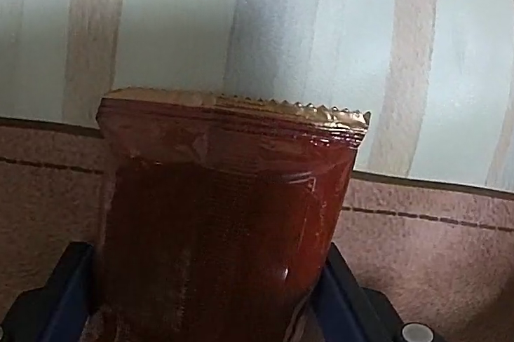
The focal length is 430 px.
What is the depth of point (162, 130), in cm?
8.7
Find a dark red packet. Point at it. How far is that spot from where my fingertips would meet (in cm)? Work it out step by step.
Where the fingertips would meet: pixel (196, 248), depth ≈ 13.1 cm
Dark red packet: pixel (221, 241), depth ≈ 8.8 cm
Ahead = object depth - fingertip depth = 8.8 - 13.1 = -4.3 cm
Right of the fingertips ≈ 0.5 cm
Down from the fingertips ≈ -1.3 cm
Distance = √(ahead² + right² + down²) = √((-4.3)² + 0.5² + (-1.3)²) = 4.5 cm
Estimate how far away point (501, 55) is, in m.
0.108
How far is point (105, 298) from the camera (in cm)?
9.5
